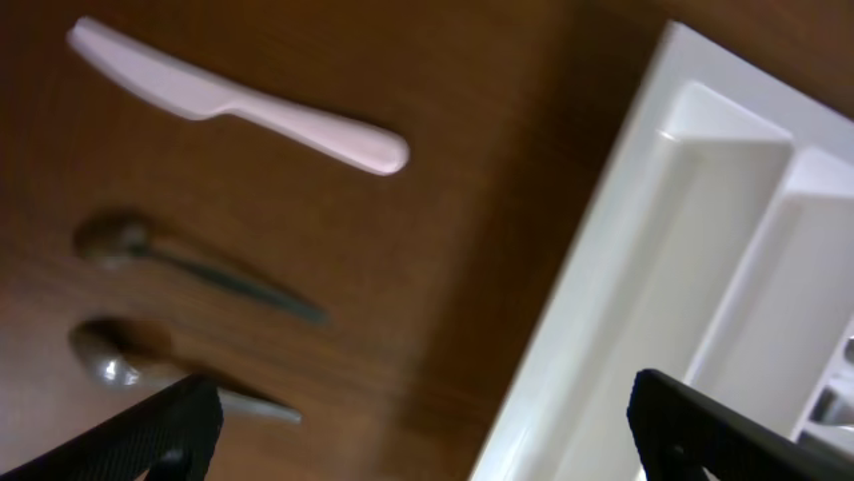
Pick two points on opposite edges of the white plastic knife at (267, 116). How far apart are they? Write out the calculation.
True span ≈ 17.5 cm
Opposite edges: (70, 42), (401, 167)
Span in pixels = √((401 - 70)² + (167 - 42)²) = 354 px
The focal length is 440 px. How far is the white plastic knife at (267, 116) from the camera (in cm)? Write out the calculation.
Depth = focal length · true span / span in pixels = 440 · 17.5 / 354 = 21.8 cm
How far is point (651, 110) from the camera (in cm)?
20.8
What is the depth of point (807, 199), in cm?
26.6
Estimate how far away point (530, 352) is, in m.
0.215
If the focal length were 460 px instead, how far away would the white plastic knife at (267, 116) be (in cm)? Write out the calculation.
Depth = focal length · true span / span in pixels = 460 · 17.5 / 354 = 22.7 cm
